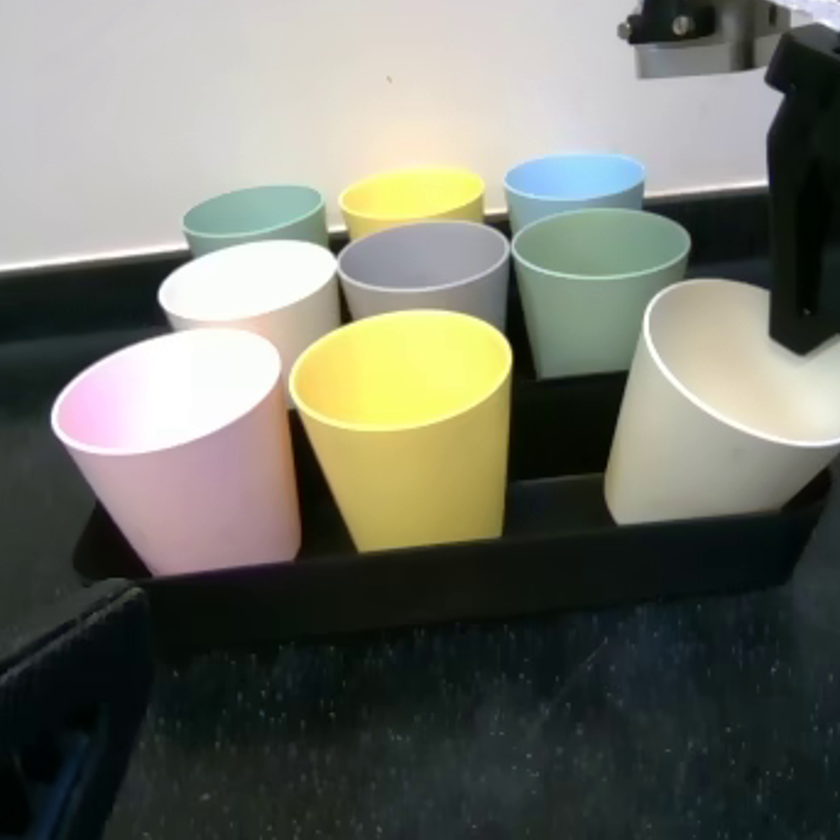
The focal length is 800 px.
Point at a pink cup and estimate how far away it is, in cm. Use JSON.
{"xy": [170, 415], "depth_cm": 31.3}
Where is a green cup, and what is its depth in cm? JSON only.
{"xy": [598, 255], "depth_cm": 41.5}
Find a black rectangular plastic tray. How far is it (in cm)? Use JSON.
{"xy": [566, 562], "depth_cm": 28.0}
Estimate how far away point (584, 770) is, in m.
0.242
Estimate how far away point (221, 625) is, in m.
0.283
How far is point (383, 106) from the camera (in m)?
0.510
